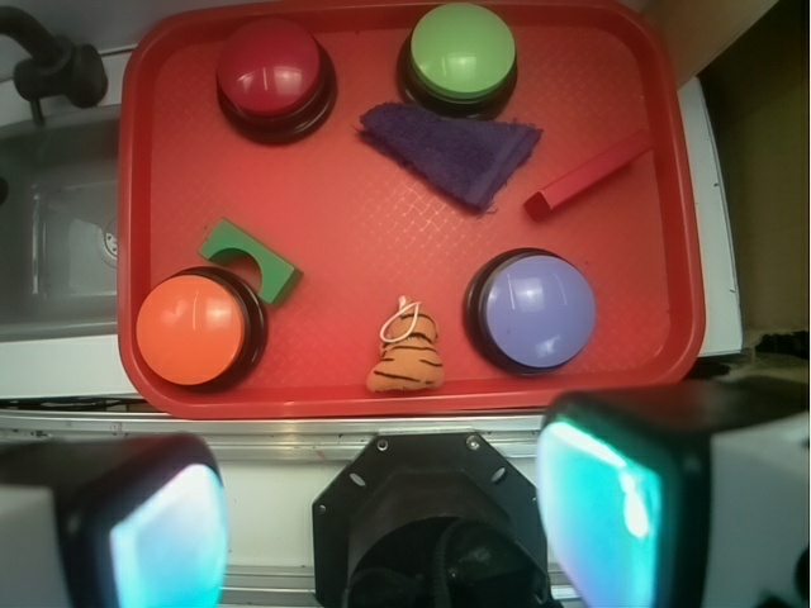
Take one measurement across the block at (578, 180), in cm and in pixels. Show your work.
Real span ~ 10.5 cm
Opposite edges: (529, 213), (648, 135)
Span in the image = sqrt((648 - 529)**2 + (213 - 135)**2) = 142 px
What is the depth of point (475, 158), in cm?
29.6
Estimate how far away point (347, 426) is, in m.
0.289
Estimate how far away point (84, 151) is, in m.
0.309
